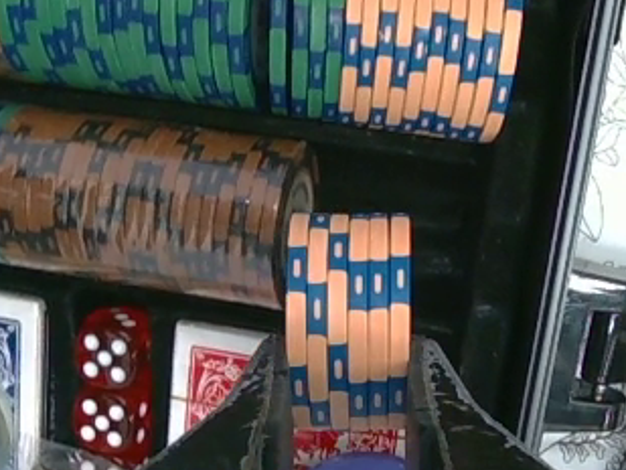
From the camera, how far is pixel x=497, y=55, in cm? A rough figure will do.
About 15 centimeters.
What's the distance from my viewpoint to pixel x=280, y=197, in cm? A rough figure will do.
About 17 centimeters.
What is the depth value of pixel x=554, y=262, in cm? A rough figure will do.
About 16 centimeters.
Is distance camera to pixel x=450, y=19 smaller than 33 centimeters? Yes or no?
Yes.
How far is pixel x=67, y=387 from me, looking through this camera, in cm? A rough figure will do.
About 22 centimeters.
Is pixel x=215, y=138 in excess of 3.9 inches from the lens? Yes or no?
Yes.
